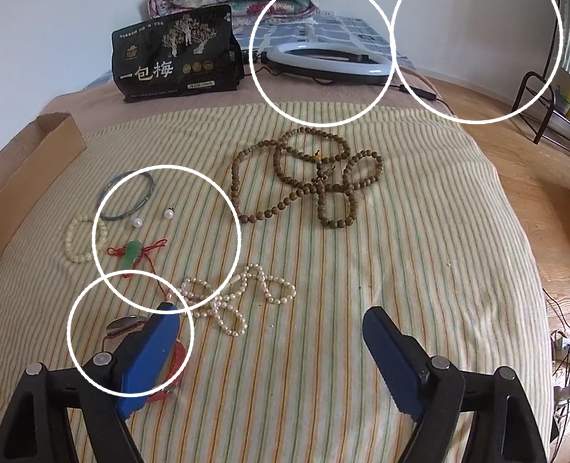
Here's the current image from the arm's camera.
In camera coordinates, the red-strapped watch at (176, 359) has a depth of 145 millimeters.
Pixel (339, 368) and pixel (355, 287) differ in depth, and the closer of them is pixel (339, 368).
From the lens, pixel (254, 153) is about 265 millimeters away.
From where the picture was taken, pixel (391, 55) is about 580 millimeters away.
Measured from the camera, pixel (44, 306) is 161 millimeters away.
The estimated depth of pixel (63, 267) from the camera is 184 millimeters.
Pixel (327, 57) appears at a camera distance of 470 millimeters.
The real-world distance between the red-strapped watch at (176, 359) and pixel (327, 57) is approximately 577 millimeters.
